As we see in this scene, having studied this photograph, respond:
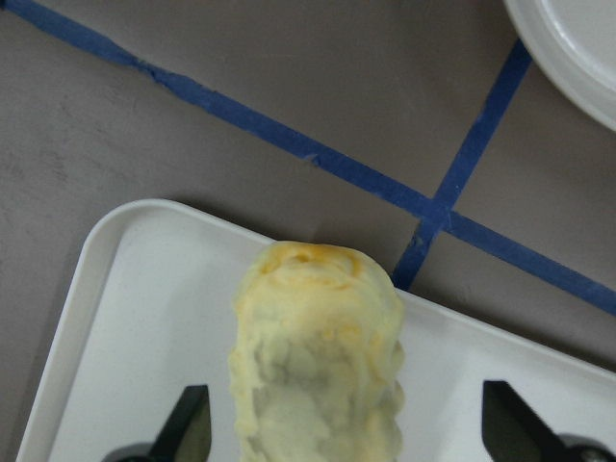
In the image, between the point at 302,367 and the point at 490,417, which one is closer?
the point at 490,417

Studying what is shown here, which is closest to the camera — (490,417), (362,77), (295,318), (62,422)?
(490,417)

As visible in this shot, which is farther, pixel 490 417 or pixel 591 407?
pixel 591 407

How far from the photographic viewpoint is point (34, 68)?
0.637 ft

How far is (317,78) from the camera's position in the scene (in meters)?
0.191

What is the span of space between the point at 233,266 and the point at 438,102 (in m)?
0.115

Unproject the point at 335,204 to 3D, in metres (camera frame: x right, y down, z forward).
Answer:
(0.010, -0.010, 0.199)

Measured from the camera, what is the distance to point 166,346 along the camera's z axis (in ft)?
0.687

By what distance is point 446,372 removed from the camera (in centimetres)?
20.6

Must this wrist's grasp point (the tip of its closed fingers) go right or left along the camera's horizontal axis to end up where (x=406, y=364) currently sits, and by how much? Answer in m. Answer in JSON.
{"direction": "right", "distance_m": 0.032}

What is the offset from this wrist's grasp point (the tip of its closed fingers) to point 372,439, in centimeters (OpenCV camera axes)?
(1.1, 1.7, 0.3)

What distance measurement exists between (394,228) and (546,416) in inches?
4.51

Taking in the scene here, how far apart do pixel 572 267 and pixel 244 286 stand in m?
0.145

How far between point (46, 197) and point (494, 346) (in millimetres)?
215

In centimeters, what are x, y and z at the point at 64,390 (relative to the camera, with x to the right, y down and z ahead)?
(-12.0, 7.8, 21.3)

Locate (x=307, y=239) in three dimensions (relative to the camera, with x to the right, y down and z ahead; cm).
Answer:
(-0.3, 0.5, 20.1)

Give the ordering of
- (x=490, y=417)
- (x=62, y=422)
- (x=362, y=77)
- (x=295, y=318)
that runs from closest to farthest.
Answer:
(x=490, y=417), (x=295, y=318), (x=362, y=77), (x=62, y=422)

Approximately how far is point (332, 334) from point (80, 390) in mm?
139

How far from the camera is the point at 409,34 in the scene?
7.37 inches

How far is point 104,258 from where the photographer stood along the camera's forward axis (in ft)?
0.664

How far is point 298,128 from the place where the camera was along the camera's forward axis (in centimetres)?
19.4

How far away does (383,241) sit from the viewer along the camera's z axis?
200 mm

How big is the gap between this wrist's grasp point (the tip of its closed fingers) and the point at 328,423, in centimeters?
1.3

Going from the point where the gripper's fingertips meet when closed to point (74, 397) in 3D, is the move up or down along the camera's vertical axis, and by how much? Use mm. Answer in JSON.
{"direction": "down", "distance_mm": 22}

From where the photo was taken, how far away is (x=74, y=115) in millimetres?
197

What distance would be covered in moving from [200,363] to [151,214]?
73mm
